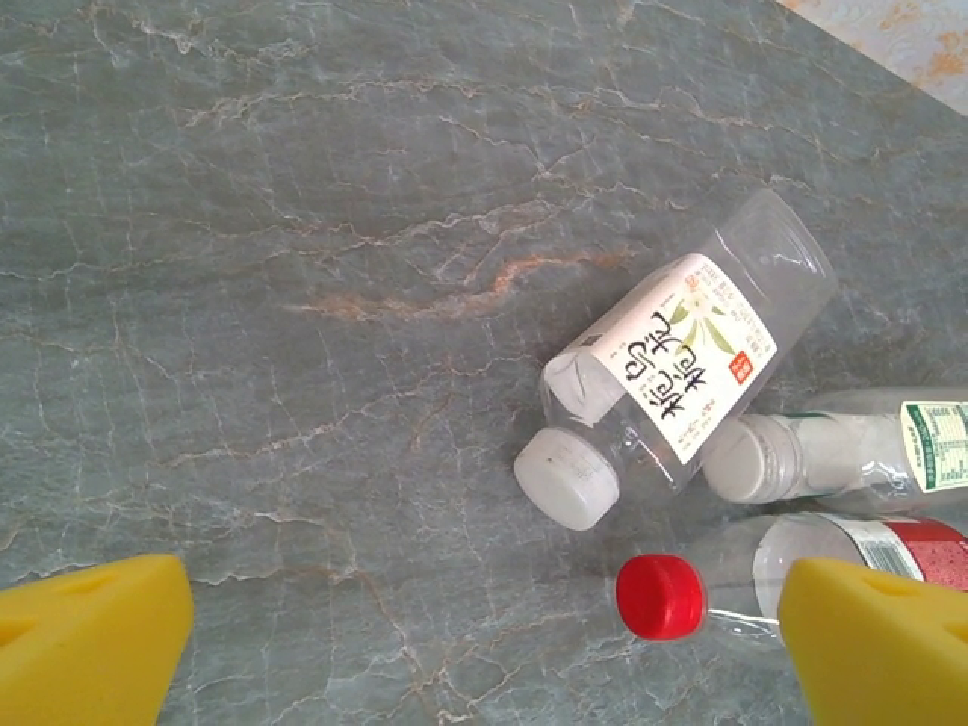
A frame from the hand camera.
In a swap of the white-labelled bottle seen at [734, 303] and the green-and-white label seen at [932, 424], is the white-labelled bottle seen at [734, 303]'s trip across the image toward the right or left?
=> Right
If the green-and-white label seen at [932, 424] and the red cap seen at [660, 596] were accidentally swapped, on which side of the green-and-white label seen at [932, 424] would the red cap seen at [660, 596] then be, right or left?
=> Right
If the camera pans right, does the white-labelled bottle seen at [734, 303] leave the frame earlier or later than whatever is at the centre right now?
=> Later
